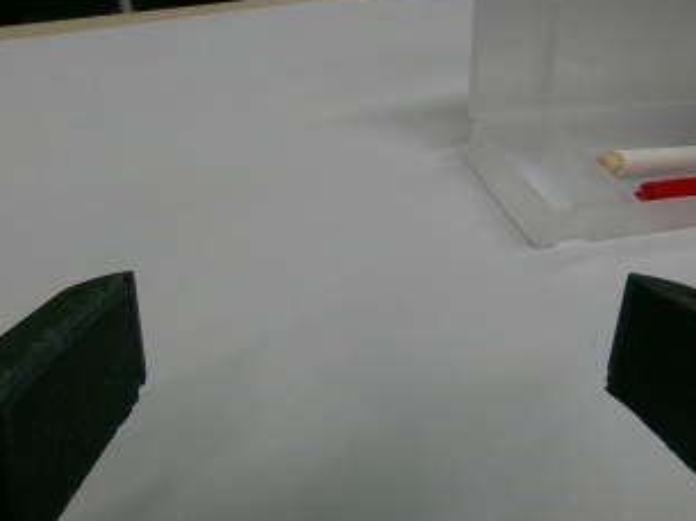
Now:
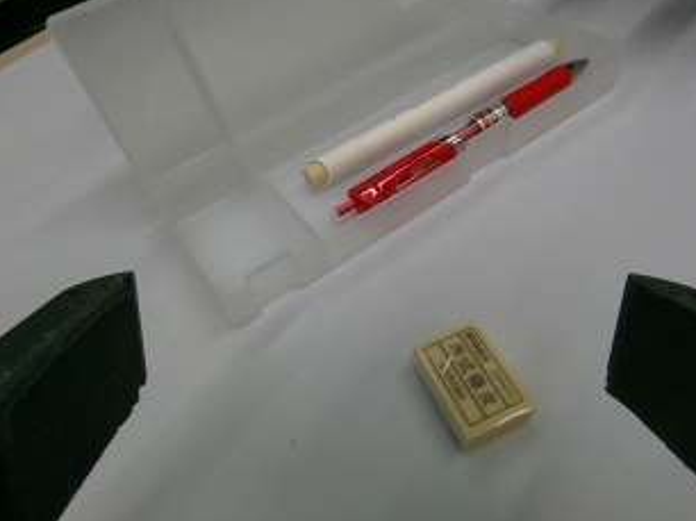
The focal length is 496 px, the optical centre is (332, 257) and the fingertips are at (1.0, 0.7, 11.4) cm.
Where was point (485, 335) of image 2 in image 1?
out of view
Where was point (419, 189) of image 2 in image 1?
out of view
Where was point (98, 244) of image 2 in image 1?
[397, 149]
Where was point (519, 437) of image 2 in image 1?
out of view
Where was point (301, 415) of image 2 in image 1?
[599, 328]
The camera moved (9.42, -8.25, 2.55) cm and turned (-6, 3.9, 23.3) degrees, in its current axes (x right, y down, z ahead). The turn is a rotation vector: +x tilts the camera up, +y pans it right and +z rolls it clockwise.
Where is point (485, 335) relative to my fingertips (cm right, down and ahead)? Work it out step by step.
In image 1: out of view, so can't triangulate
Estimated depth: about 15.7 cm
Right of the camera = (x - centre x) * depth / focal length = (485 - 332) * 15.7 / 496 = 4.8 cm
Down from the camera = (y - centre y) * depth / focal length = (335 - 257) * 15.7 / 496 = 2.5 cm
Offset = (right, down, depth) - fingertips = (4.8, 2.5, 15.7) - (1.0, 0.7, 11.4) = (3.8, 1.8, 4.3) cm
Would the fingertips close on that exact spot? no
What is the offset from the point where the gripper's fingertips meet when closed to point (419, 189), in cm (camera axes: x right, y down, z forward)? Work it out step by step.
In image 1: out of view, so can't triangulate
Estimated depth: about 19.4 cm
Right of the camera = (x - centre x) * depth / focal length = (419 - 332) * 19.4 / 496 = 3.4 cm
Down from the camera = (y - centre y) * depth / focal length = (189 - 257) * 19.4 / 496 = -2.7 cm
Offset = (right, down, depth) - fingertips = (3.4, -2.7, 19.4) - (1.0, 0.7, 11.4) = (2.4, -3.4, 8.0) cm
Would the fingertips close on that exact spot? no
